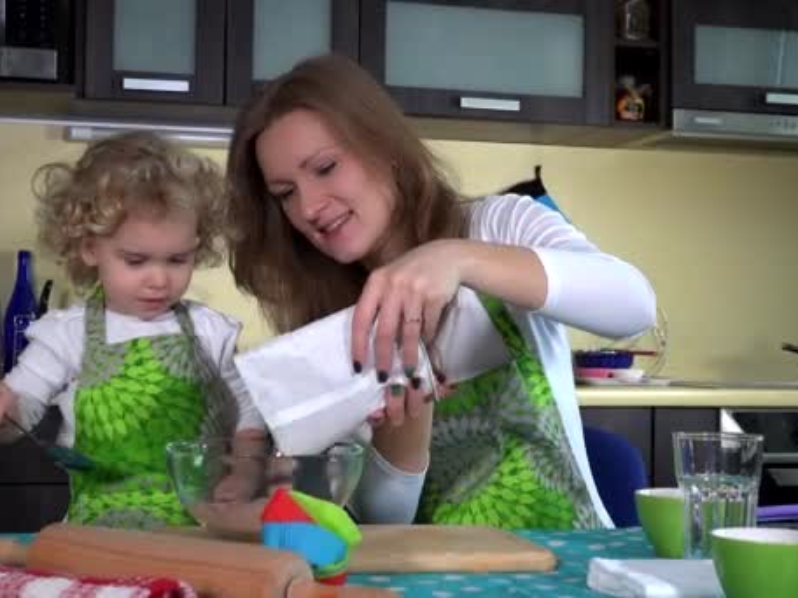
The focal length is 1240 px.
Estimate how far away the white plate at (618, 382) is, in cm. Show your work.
Edges: (576, 382), (672, 382)
Actual size ~ 22.3 cm
Size in the image = 672 - 576 = 96 px
Depth = focal length * actual size / size in the image = 1240 * 22.3 / 96 = 288.0 cm
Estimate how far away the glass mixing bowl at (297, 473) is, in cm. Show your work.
Edges: (168, 467), (363, 467)
Actual size ~ 14.8 cm
Size in the image = 363 - 168 = 195 px
Depth = focal length * actual size / size in the image = 1240 * 14.8 / 195 = 94.1 cm
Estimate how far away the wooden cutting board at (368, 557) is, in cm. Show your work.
Edges: (166, 532), (517, 535)
Actual size ~ 27.9 cm
Size in the image = sqrt((517 - 166)**2 + (535 - 532)**2) = 351 px
Depth = focal length * actual size / size in the image = 1240 * 27.9 / 351 = 98.6 cm
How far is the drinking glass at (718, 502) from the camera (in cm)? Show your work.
Edges: (707, 431), (707, 557)
Actual size ~ 9.9 cm
Size in the image = 557 - 431 = 126 px
Depth = focal length * actual size / size in the image = 1240 * 9.9 / 126 = 97.4 cm
